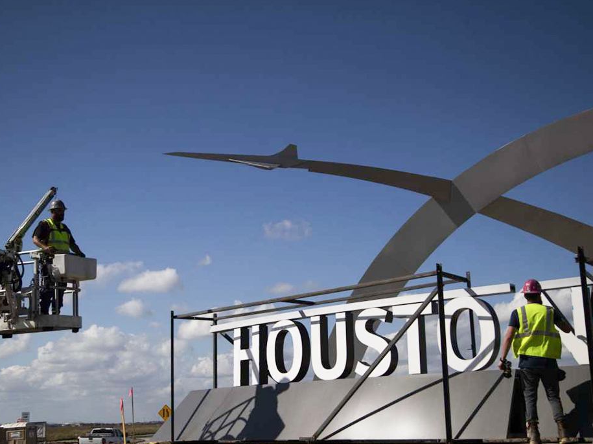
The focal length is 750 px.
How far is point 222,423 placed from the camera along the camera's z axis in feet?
46.9

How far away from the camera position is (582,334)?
1106 cm

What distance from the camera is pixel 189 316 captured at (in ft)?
52.0

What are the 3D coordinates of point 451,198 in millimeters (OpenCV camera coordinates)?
(3514, -537, 16958)

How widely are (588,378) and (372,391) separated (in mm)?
3547

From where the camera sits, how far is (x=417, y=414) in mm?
11053

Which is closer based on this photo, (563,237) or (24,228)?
(24,228)

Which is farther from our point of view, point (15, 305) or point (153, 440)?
point (153, 440)

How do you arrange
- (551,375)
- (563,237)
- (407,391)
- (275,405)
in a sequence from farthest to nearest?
(563,237), (275,405), (407,391), (551,375)

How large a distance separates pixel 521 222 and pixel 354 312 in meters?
8.77

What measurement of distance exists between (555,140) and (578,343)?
17.7ft

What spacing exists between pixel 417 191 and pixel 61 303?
813 centimetres

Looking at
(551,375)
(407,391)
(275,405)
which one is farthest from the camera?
(275,405)

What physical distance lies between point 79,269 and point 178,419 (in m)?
4.24

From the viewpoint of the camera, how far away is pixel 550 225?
20.9 metres

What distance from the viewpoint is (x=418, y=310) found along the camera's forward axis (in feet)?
37.8

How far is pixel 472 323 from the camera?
14502 mm

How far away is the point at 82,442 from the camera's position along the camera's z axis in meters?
36.4

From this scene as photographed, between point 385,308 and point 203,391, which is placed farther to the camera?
point 203,391

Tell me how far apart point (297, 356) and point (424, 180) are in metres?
5.15

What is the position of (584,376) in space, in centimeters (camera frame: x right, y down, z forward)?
(381, 205, 991)

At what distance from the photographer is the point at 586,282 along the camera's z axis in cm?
1018

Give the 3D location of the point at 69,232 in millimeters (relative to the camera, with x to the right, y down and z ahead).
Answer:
(-4183, 197, 13737)
